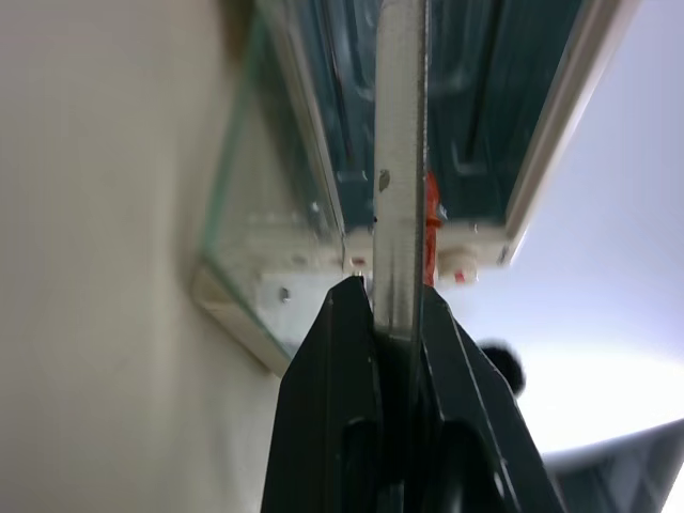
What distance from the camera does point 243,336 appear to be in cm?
19.4

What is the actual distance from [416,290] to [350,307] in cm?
1.6

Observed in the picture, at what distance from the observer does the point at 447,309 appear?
0.246 feet

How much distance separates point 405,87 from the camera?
0.210 ft

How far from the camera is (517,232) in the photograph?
0.323 meters

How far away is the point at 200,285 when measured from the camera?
6.28 inches

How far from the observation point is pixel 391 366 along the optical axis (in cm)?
6.5

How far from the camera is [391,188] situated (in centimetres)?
6.4

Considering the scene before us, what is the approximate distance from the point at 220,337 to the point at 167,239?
0.181 feet

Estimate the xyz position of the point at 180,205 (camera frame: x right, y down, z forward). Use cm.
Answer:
(-5.6, -1.8, 14.7)

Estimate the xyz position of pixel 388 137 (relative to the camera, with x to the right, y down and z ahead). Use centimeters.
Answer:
(0.7, -1.9, 6.5)

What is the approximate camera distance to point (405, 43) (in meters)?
0.064

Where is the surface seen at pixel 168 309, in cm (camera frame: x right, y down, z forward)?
(-5.8, 1.7, 14.1)

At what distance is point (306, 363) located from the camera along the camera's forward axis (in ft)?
0.218
